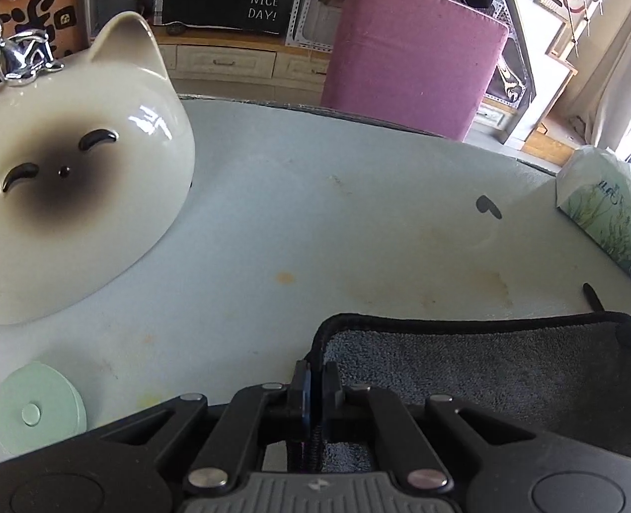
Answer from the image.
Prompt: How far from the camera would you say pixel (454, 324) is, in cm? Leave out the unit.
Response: 20.3

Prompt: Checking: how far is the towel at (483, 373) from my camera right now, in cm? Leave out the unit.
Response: 18.7

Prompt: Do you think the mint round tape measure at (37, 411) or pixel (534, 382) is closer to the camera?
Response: mint round tape measure at (37, 411)

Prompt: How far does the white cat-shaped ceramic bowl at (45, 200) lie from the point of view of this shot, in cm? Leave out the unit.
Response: 11.4

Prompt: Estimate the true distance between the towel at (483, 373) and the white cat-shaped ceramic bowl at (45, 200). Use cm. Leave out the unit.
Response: 23.0

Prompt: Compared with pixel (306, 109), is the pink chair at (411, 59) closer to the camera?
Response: no

